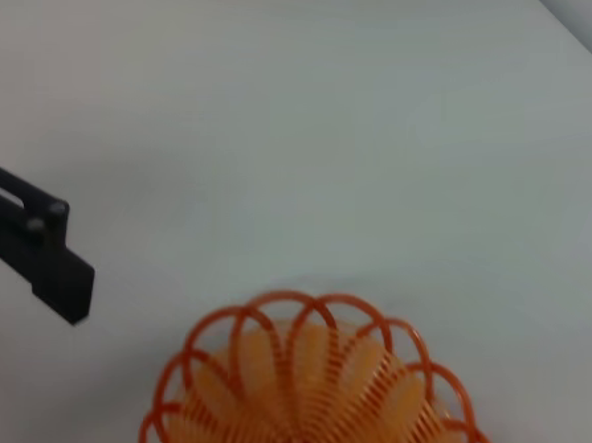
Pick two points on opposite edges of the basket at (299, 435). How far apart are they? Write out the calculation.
Real span ≈ 13.6 cm
Edge pixels: (145, 419), (473, 419)
Span in pixels = 473 - 145 = 328 px
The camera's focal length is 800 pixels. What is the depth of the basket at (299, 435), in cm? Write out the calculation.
Distance = focal length * real span / span in pixels = 800 * 13.6 / 328 = 33.2 cm
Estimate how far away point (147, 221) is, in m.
0.426
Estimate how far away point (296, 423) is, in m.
0.333
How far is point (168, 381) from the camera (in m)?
0.345
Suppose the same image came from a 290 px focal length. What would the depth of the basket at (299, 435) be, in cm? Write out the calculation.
Distance = focal length * real span / span in pixels = 290 * 13.6 / 328 = 12.0 cm
